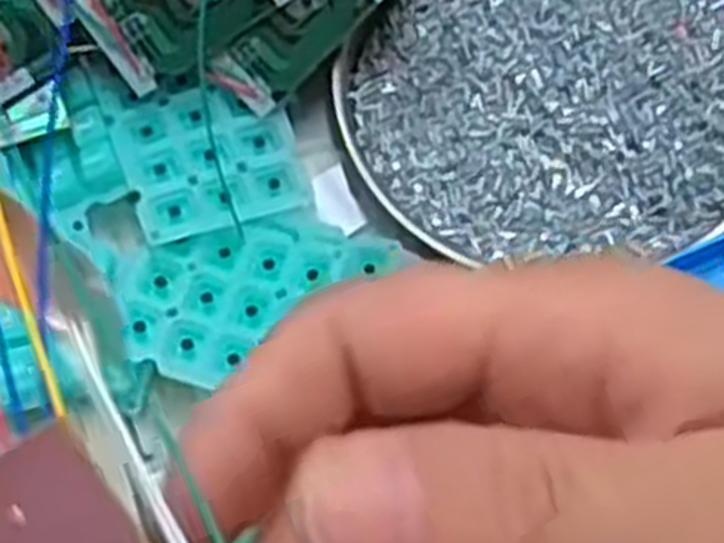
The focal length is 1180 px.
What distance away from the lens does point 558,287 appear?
16.8cm

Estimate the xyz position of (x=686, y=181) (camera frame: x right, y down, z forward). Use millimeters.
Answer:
(99, -28, 352)

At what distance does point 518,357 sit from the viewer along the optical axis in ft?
0.546

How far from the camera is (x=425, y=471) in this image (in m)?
0.137

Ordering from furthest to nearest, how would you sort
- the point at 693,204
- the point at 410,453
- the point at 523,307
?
the point at 693,204 > the point at 523,307 > the point at 410,453

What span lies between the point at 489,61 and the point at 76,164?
0.131 metres

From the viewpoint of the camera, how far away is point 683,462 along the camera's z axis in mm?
144

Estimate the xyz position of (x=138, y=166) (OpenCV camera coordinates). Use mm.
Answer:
(-64, -31, 356)

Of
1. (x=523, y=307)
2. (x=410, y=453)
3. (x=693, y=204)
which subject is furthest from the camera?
(x=693, y=204)

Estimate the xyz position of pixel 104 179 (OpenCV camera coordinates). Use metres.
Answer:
(-0.076, -0.027, 0.365)

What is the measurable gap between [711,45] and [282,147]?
137mm

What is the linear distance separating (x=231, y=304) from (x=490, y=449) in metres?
0.215

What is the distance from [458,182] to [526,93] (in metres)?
0.038

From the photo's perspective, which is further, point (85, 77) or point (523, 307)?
point (85, 77)

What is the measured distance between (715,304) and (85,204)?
241mm

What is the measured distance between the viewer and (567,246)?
0.355 meters

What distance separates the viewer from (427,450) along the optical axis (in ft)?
0.458

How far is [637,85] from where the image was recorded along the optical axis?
1.194ft

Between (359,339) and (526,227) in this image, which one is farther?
(526,227)

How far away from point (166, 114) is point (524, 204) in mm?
111

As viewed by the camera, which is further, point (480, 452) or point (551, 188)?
point (551, 188)

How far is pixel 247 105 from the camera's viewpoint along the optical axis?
1.182ft

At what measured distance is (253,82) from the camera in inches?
14.07
